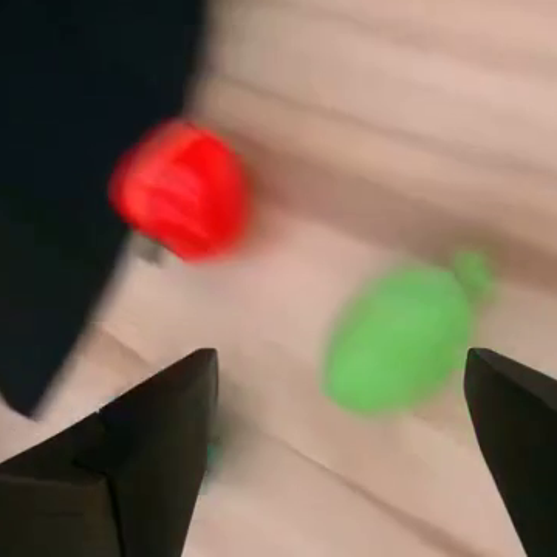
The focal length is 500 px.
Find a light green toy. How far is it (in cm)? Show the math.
Location: (401, 336)
Endpoints: (373, 414), (426, 265)
Apparent size = √((426 - 373)² + (414 - 265)²) = 158 px
True size ≈ 6.2 cm
Depth = focal length × true size / apparent size = 500 × 6.2 / 158 = 19.6 cm
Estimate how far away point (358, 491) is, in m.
0.247
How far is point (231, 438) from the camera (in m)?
0.275
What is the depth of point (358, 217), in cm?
23.1
